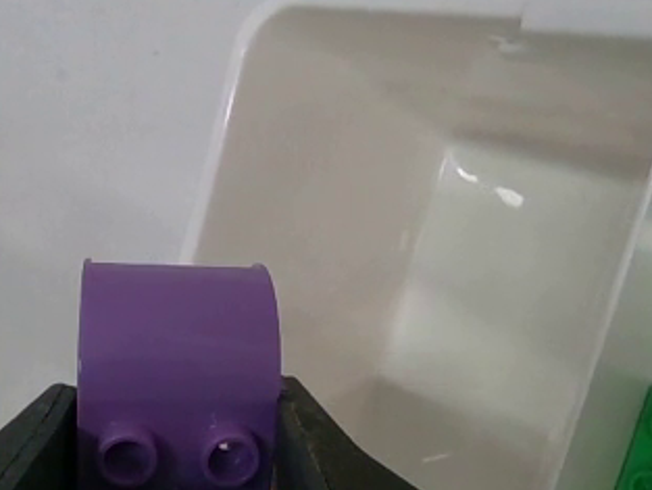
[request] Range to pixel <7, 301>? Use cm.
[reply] 38.5
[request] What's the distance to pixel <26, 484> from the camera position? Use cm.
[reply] 9.3
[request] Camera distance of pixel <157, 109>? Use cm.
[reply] 34.1
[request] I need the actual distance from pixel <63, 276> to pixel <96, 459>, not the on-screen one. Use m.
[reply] 0.255
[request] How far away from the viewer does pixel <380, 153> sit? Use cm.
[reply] 24.2
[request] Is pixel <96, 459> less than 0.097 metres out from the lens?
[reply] No
